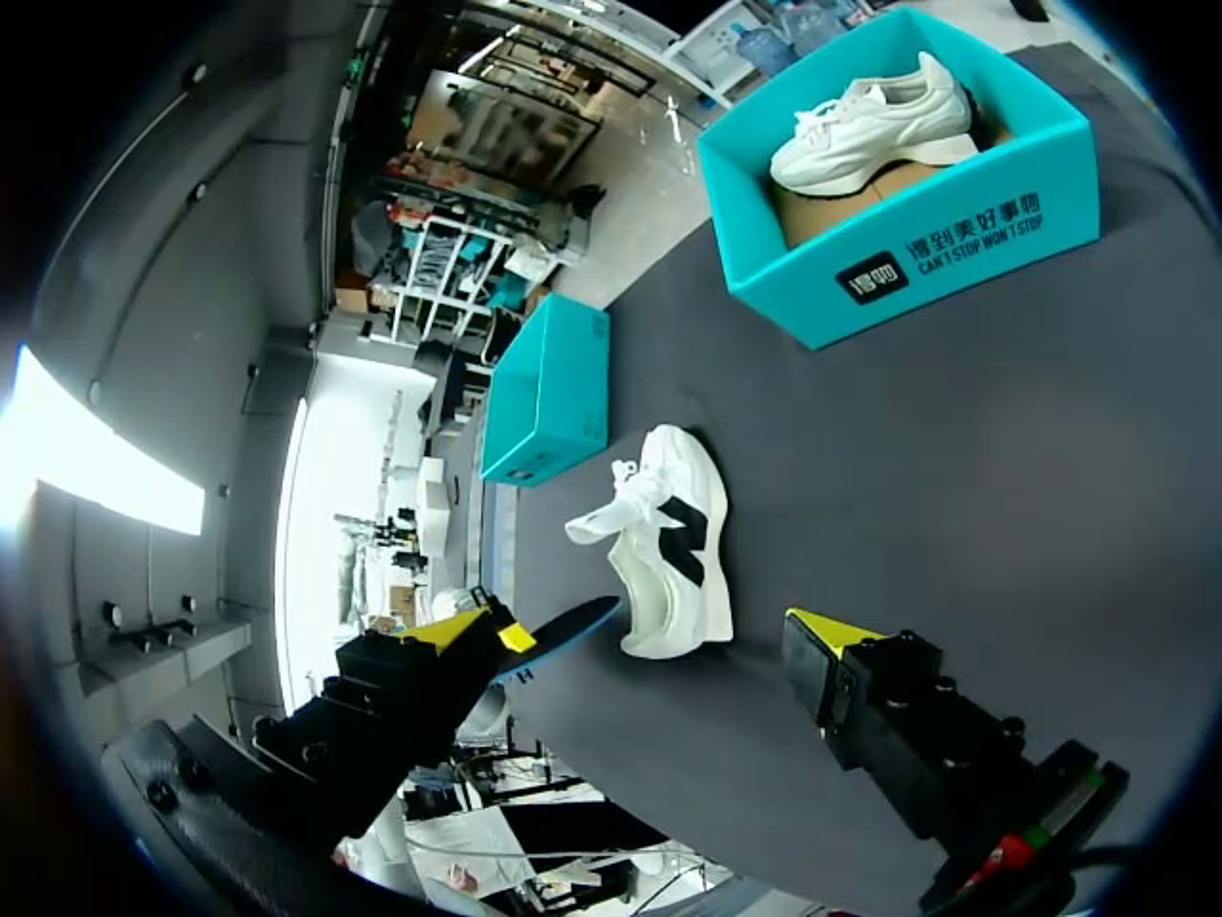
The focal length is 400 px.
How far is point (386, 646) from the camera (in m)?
0.07
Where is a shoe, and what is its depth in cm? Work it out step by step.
Location: (669, 511)
Endpoints: (624, 462), (708, 640)
Apparent size = √((708 - 624)² + (640 - 462)²) = 197 px
Real size ≈ 23.9 cm
Depth = focal length × real size / apparent size = 400 × 23.9 / 197 = 48.5 cm
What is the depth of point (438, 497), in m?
2.10
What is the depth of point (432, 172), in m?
2.25
